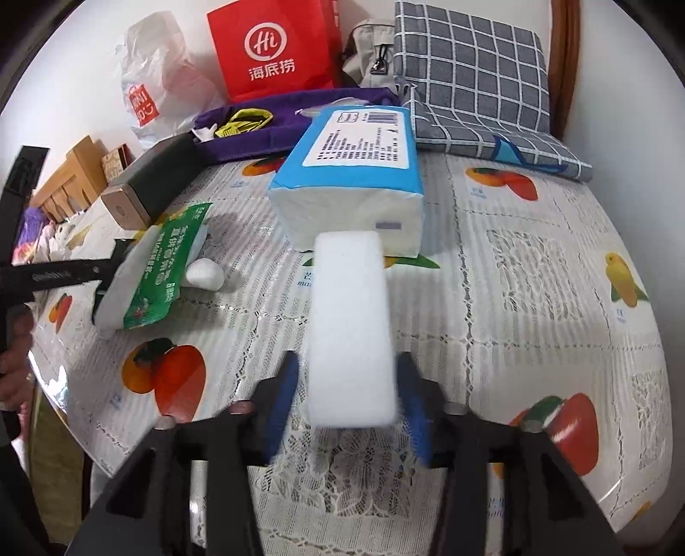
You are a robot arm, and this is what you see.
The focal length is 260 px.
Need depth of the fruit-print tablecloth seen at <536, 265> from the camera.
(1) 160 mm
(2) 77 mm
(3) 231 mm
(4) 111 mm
1

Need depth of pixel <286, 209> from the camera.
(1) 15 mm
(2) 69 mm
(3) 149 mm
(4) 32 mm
3

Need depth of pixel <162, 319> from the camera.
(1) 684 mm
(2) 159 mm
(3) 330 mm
2

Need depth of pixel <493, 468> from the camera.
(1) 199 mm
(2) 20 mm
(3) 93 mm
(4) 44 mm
3

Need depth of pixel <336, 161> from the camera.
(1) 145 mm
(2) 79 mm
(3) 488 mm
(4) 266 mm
1

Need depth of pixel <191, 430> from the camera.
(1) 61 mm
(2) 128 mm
1

